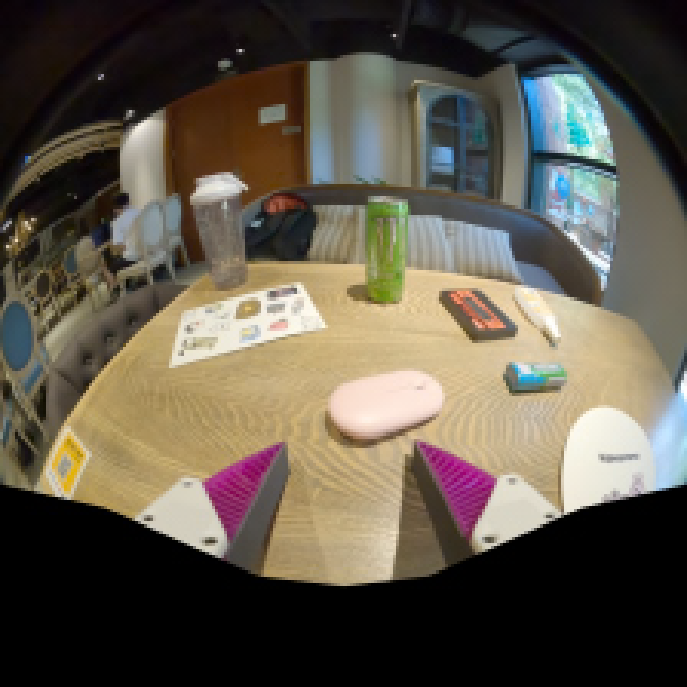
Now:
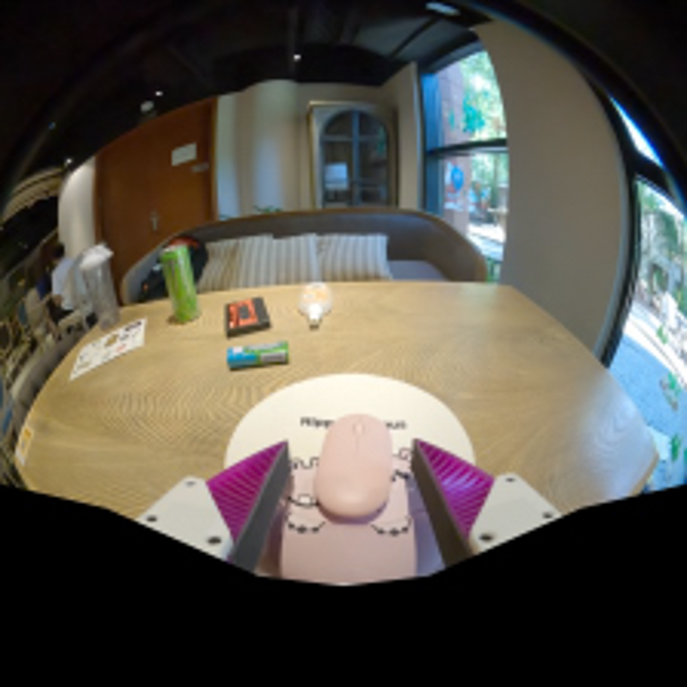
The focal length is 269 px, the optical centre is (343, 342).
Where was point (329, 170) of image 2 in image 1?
[435, 151]
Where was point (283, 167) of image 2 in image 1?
[384, 140]
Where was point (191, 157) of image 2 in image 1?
[281, 118]
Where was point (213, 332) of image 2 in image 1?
[446, 328]
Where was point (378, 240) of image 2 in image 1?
[504, 237]
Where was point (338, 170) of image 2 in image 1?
[444, 153]
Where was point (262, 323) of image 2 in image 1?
[511, 330]
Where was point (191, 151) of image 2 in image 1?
[281, 112]
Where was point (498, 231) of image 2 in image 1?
[603, 253]
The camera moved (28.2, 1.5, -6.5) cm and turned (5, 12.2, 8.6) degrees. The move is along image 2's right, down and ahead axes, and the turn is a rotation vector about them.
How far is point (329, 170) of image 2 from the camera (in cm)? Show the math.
In image 1: (435, 151)
Lens distortion: too large to triangulate
Estimated depth ≈ 211.5 cm
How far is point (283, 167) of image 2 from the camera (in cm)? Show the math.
In image 1: (384, 140)
Lens distortion: too large to triangulate
Estimated depth ≈ 232.4 cm
